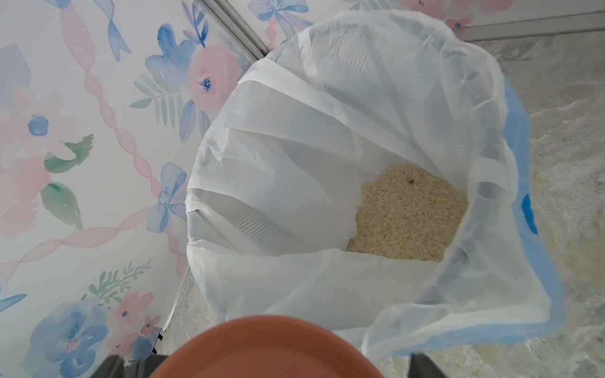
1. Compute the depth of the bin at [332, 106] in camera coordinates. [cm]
31.4
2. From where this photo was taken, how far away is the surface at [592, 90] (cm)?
39.3
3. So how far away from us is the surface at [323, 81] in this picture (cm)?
29.9
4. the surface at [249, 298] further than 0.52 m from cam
No.
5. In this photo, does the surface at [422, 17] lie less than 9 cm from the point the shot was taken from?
No.
